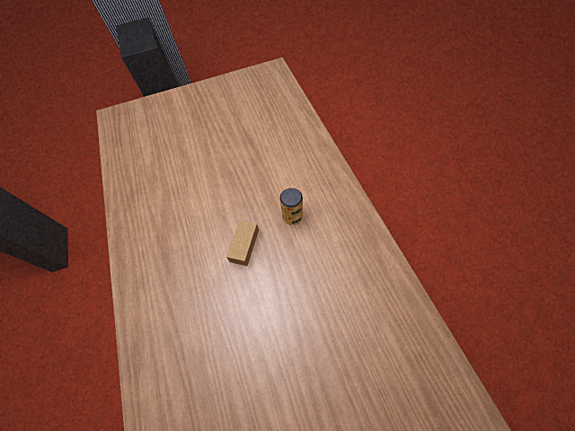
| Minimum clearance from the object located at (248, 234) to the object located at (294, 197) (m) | 0.08 m |
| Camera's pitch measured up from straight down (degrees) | 28 deg |
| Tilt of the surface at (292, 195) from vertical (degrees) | 90 deg |
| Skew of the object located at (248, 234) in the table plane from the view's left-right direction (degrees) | 76 deg |
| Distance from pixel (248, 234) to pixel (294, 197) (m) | 0.18 m |
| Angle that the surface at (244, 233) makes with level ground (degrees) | 0 deg |
